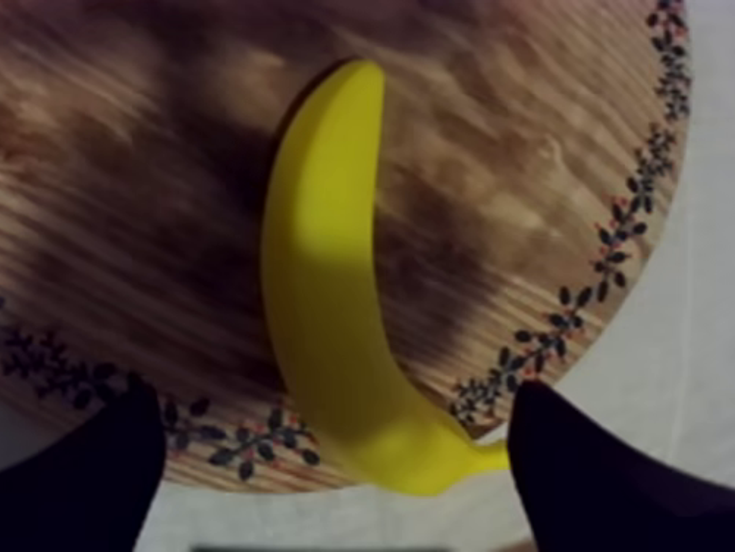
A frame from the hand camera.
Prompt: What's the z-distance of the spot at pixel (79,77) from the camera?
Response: 0.141 metres from the camera.

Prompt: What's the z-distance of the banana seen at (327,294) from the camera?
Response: 0.147 metres from the camera.

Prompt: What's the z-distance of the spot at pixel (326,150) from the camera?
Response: 0.146 metres from the camera.

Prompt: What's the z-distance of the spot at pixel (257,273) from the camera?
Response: 0.173 metres from the camera.

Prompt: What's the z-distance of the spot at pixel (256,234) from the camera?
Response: 0.170 metres from the camera.

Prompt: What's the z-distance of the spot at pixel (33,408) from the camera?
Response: 0.150 metres from the camera.

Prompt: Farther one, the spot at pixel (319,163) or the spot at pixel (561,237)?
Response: The spot at pixel (561,237) is further away.

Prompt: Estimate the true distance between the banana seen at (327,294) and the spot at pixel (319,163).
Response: approx 0.034 metres

